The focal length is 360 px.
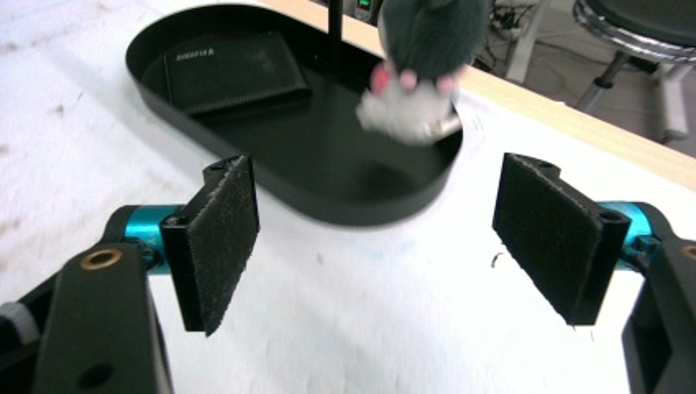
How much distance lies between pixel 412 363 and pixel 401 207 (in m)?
0.090

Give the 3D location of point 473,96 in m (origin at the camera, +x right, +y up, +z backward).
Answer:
(0.119, 0.095, -0.335)

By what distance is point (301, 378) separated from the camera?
18.1cm

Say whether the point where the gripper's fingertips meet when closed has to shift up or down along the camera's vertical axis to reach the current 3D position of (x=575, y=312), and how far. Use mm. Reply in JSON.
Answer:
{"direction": "down", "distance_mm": 21}

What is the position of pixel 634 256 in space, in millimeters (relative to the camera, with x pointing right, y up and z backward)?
(64, -13, -79)

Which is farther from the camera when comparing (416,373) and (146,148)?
(146,148)

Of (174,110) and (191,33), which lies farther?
(191,33)

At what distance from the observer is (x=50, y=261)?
8.29 inches

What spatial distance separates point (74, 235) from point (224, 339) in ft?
0.398

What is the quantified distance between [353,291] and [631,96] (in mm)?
1755

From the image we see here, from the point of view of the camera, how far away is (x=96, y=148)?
26.7 cm

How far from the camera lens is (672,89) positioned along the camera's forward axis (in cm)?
138.9

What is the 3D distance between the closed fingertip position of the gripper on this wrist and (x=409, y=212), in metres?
0.129

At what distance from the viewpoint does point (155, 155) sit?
0.266 meters

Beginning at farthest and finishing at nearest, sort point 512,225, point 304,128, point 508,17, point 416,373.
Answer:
point 508,17, point 304,128, point 416,373, point 512,225

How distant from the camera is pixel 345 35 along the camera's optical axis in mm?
406

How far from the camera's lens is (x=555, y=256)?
0.089 metres

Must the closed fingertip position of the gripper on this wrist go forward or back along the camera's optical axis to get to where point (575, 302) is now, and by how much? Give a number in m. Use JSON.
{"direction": "back", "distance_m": 0.030}

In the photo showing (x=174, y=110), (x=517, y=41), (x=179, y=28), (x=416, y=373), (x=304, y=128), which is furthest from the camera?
(x=517, y=41)

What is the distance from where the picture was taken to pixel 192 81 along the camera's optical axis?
0.300 metres

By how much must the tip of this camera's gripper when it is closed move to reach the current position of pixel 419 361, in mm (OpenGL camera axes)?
(29, -81, -77)

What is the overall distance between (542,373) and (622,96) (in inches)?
66.65

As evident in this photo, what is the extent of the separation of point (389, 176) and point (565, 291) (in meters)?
0.186

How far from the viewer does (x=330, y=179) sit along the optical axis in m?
0.261

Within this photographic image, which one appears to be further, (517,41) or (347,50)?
(517,41)

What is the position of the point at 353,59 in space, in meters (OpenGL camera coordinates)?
(0.006, 0.123, -0.320)

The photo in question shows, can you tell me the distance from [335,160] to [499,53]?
1.591 metres
